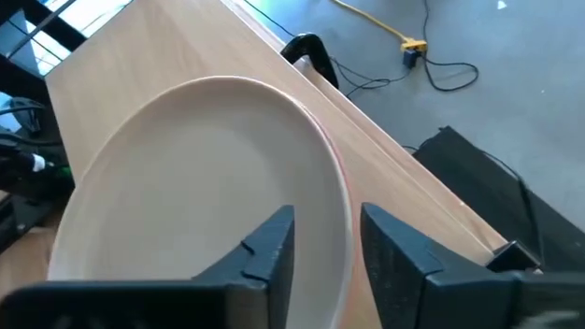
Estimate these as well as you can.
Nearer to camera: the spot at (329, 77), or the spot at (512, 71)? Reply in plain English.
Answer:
Between the spot at (329, 77) and the spot at (512, 71), the lens is nearest to the spot at (329, 77).
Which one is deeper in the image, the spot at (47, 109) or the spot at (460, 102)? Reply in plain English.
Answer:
Of the spot at (460, 102) and the spot at (47, 109), the one farther from the camera is the spot at (460, 102).
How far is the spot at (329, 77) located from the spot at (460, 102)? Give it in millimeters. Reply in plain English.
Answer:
The straight-line distance between the spot at (329, 77) and the spot at (460, 102) is 982 mm.
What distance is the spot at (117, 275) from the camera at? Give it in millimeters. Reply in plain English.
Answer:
The depth of the spot at (117, 275) is 181 mm.
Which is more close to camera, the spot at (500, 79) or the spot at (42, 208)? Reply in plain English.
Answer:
Measured from the camera, the closer of the spot at (500, 79) and the spot at (42, 208) is the spot at (42, 208).
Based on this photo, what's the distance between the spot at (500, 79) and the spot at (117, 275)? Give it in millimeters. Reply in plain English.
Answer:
The 3D distance between the spot at (500, 79) and the spot at (117, 275) comes to 1398 mm.
